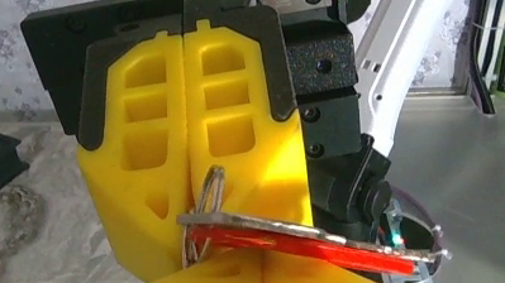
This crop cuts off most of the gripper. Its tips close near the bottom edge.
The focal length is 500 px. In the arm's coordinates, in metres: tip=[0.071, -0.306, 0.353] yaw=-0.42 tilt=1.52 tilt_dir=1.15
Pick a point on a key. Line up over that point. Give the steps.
Key: pixel (284, 226)
Going straight down, the gripper lands: below the picture
Gap right in the picture ≈ 0.005 m
Gap up in the picture ≈ -0.006 m (measured parallel to the ground, though from here the point appears above the landing spot)
Picture right, in the arm's axes = (cos(yaw), sin(yaw)) = (cos(-0.42), sin(-0.42)) = (0.913, -0.408)
Picture up, in the arm's axes = (-sin(yaw), cos(yaw)) = (0.408, 0.913)
Move = gap right × picture right + gap up × picture up = 0.005 × (0.913, -0.408) + (-0.006) × (0.408, 0.913) = (0.002, -0.008) m
Target = tip + move = (0.071, -0.306) + (0.002, -0.008) = (0.073, -0.314) m
Distance to move = √(0.002² + (-0.008)²) = 0.008 m
Lined up before moving (within 0.02 m)? 0.008 < 0.02, so yes
